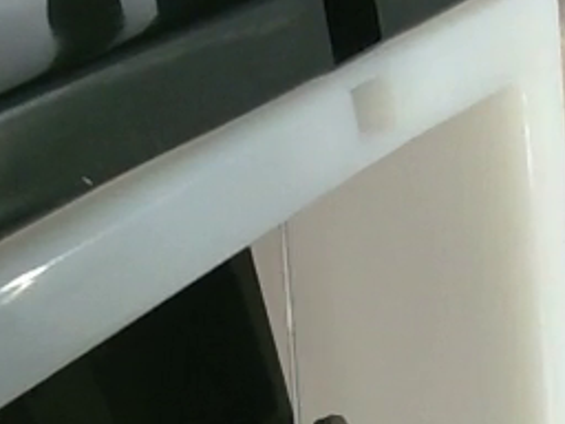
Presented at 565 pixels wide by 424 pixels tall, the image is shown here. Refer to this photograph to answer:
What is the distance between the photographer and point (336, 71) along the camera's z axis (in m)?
0.089

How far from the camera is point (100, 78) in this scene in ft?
0.236

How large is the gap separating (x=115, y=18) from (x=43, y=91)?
0.021 metres

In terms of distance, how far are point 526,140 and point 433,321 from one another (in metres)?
0.036

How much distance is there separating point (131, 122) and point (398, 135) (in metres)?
0.033

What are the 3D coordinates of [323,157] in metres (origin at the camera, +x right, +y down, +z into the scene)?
(0.004, -0.005, 0.088)

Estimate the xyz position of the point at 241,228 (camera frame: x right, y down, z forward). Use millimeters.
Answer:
(-4, 2, 82)

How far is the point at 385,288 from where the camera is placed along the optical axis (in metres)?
0.140

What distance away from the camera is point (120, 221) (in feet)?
0.239

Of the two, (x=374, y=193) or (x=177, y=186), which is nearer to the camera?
(x=177, y=186)

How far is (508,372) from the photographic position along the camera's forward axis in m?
0.128

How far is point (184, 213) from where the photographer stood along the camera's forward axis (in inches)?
3.03

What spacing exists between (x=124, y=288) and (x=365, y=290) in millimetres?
75

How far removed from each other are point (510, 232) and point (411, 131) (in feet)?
0.096

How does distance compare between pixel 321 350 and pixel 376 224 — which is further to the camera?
pixel 321 350

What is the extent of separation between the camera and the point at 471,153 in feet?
0.378

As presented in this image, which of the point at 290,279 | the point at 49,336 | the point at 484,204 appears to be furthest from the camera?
the point at 290,279

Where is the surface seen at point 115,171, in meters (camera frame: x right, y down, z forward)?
(-0.014, -0.003, 0.074)

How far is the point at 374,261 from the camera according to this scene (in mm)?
138

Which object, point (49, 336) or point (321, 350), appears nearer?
point (49, 336)

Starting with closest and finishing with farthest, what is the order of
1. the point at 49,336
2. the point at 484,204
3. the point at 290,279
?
the point at 49,336 < the point at 484,204 < the point at 290,279

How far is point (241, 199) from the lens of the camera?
0.267 feet
